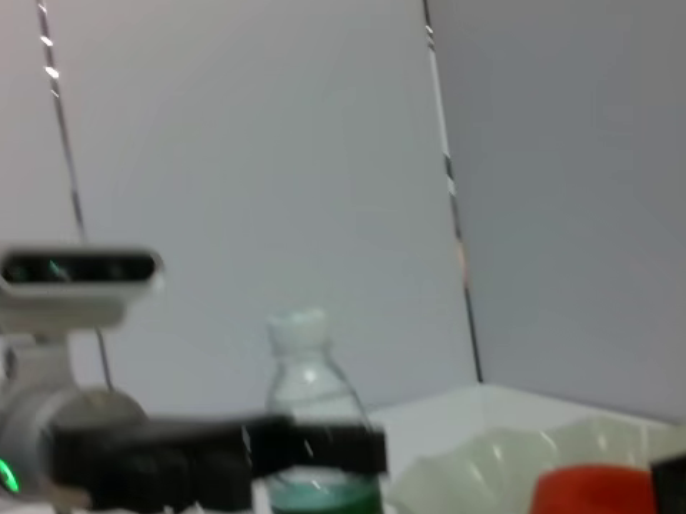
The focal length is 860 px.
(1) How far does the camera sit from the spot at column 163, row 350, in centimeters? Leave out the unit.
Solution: 89.5
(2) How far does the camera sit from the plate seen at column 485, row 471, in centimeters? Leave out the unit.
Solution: 56.9
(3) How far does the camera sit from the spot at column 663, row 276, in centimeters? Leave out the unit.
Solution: 72.3
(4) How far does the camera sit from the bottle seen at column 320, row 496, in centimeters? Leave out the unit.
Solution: 42.9
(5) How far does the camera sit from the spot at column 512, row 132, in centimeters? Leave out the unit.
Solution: 88.0
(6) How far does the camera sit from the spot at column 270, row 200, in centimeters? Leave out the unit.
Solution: 93.0
